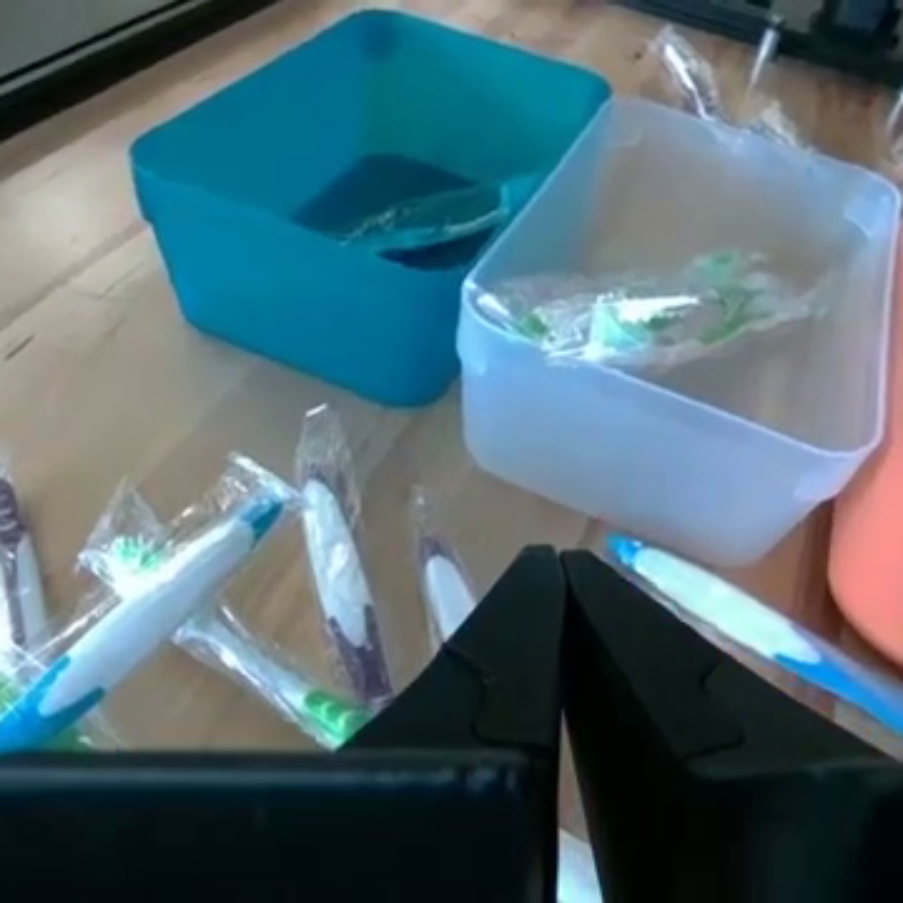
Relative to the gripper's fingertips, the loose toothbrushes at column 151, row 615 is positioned 88 mm left, 44 mm down and 69 mm forward.
